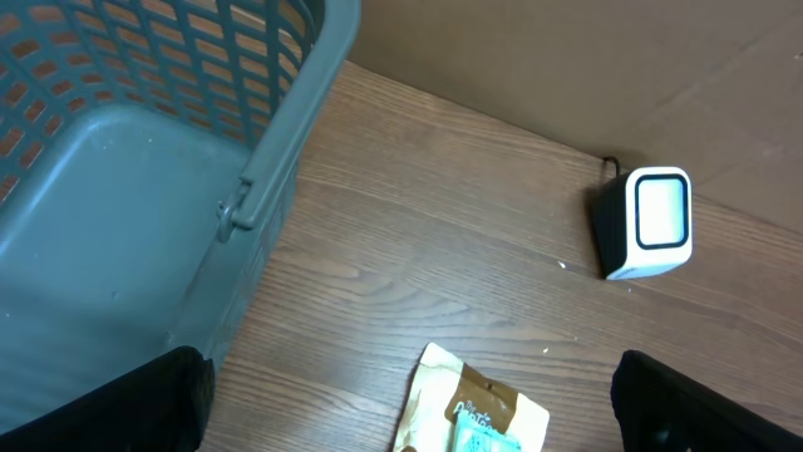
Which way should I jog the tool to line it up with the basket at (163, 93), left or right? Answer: Left
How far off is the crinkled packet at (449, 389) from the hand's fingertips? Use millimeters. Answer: 350 millimeters
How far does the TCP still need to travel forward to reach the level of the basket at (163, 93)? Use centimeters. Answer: 33.4 centimeters
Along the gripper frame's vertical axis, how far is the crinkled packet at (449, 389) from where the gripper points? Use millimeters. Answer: Down: 260 millimeters
